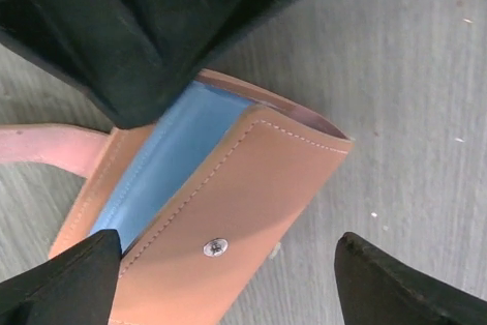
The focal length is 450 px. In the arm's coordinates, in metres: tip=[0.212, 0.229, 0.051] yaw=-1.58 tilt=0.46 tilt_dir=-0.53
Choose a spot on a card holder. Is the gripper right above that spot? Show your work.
Card holder: at (210, 236)
Where the gripper would land: (223, 236)
Offset right in the image: about -0.004 m
Offset up in the image: about 0.001 m
Image right, in the arm's axes = (cos(yaw), sin(yaw)) = (cos(-1.58), sin(-1.58)) = (-0.009, -1.000)
Image up, in the arm's axes = (-sin(yaw), cos(yaw)) = (1.000, -0.009)
Move = offset right * image right + offset up * image up = -0.004 * (-0.009, -1.000) + 0.001 * (1.000, -0.009) = (0.001, 0.004) m
New position = tip + move = (0.212, 0.229) + (0.001, 0.004) = (0.213, 0.233) m
Length of the move = sqrt(0.001^2 + 0.004^2) = 0.004 m
Lined up (within 0.02 m)? 0.004 < 0.02, so yes
